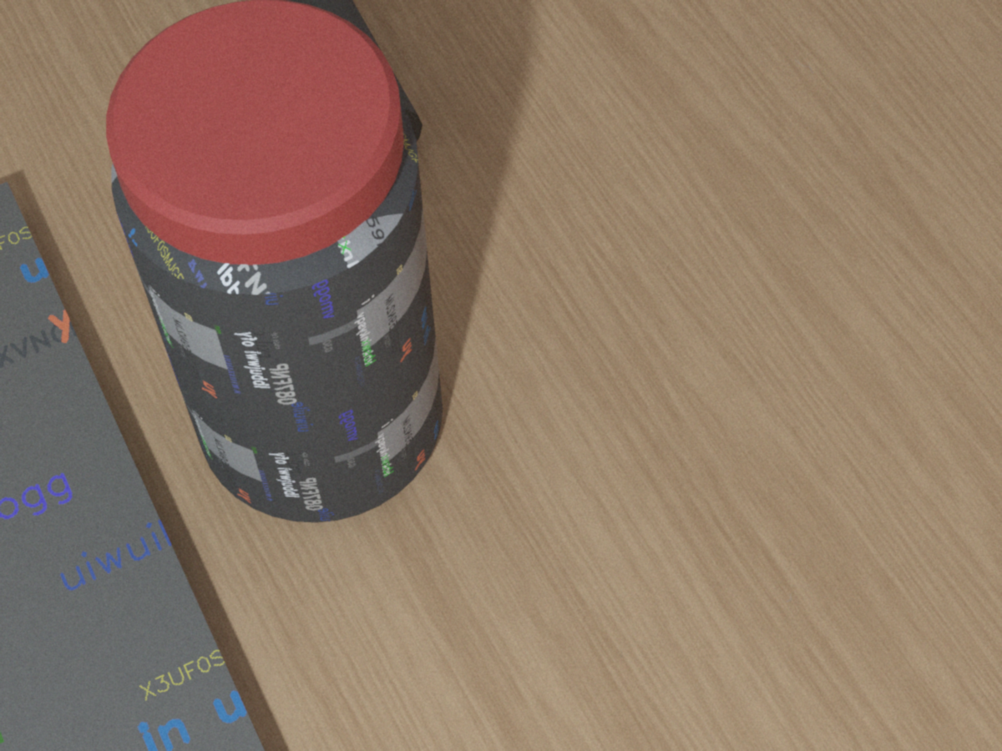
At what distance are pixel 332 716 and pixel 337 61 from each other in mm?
166

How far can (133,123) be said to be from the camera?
365 mm

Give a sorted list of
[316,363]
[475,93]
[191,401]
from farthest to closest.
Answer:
1. [475,93]
2. [191,401]
3. [316,363]

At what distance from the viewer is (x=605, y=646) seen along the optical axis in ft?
1.483

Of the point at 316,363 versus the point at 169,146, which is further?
the point at 316,363

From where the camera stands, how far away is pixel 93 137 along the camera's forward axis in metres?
0.534

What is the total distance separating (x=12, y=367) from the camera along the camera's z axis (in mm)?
479

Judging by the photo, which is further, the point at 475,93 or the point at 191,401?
the point at 475,93

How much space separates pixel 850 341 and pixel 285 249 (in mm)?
195

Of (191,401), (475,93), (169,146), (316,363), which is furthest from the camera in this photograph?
(475,93)

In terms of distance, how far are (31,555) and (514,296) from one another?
0.488 feet

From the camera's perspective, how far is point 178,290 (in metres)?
0.375

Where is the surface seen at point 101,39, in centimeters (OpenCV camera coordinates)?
(-12.3, -10.3, 55.3)

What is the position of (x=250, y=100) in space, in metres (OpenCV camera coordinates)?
(-0.051, -0.056, 0.367)

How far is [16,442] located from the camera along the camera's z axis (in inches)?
18.42

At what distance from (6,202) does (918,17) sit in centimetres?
27.8

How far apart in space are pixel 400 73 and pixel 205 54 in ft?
0.574

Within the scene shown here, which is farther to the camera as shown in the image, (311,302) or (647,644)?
(647,644)

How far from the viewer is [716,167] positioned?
0.524 m

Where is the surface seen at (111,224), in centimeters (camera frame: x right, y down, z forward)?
(-11.2, -4.3, 51.8)

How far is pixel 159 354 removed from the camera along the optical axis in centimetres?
49.7

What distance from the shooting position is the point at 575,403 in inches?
19.15

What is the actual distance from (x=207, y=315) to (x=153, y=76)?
0.051 m
